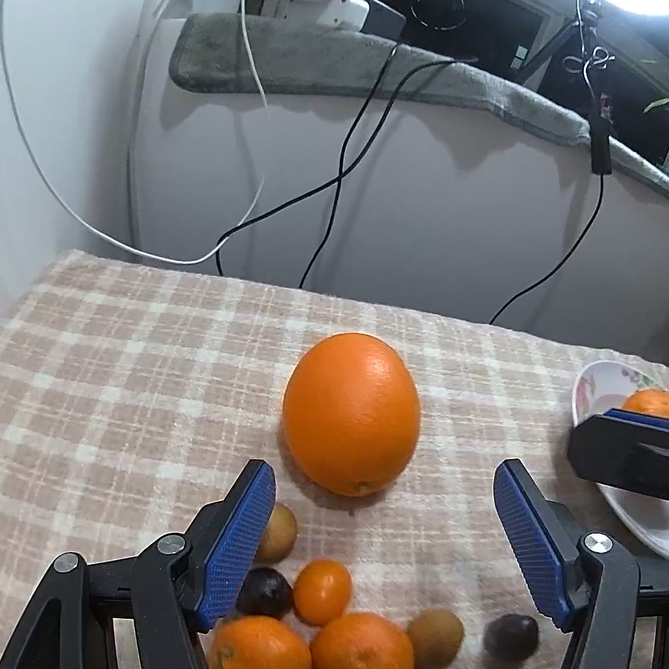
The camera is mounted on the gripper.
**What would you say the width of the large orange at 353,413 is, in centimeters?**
6.2 centimeters

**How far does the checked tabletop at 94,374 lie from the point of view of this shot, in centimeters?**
17.8 centimeters

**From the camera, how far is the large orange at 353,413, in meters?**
0.154 meters

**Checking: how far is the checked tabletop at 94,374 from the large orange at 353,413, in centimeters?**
15.5 centimeters

